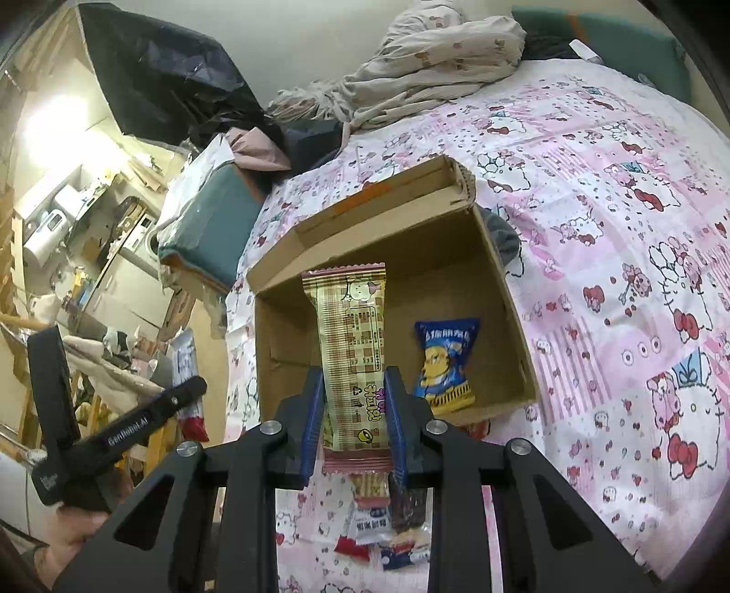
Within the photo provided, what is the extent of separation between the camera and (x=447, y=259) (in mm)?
321

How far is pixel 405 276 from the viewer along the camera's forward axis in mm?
353

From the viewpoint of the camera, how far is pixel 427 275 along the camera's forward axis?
1.137 feet

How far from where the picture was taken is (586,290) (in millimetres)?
243

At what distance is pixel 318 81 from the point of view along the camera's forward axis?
111.8cm

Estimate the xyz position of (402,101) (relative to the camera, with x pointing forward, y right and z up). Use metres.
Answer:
(0.726, 0.158, 0.651)

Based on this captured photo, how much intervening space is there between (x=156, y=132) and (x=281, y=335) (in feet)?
4.402

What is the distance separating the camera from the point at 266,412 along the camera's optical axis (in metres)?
0.299

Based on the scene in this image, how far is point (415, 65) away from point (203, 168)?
820 millimetres

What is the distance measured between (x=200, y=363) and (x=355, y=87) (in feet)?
5.584

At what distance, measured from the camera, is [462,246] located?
0.295 metres

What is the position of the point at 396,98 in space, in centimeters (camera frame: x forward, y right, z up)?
(72.8, 14.0, 66.6)

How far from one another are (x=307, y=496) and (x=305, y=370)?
18.1 centimetres

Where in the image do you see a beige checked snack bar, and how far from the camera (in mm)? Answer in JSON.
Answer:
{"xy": [351, 347], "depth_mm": 113}

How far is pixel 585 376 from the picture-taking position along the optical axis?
21.0cm

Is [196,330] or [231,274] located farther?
[196,330]

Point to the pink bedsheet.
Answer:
(616, 237)

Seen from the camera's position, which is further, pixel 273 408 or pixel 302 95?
pixel 302 95

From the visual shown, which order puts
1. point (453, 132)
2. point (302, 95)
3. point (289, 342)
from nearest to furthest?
1. point (289, 342)
2. point (453, 132)
3. point (302, 95)
